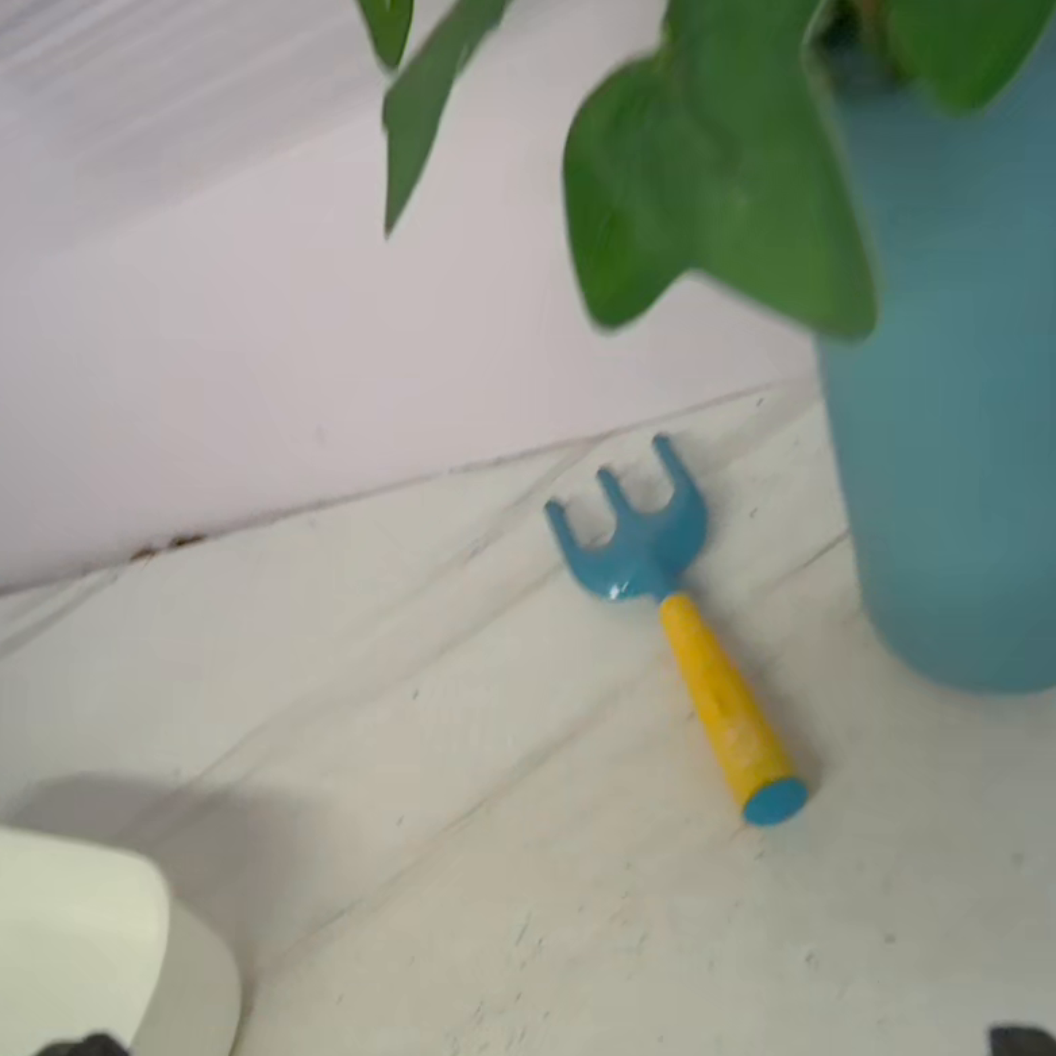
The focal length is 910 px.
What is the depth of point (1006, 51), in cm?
12.3
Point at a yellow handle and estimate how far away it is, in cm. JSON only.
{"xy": [770, 794], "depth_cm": 32.5}
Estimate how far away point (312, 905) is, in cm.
40.2
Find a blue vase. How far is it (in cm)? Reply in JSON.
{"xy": [986, 405], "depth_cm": 24.3}
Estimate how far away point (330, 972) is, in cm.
37.6
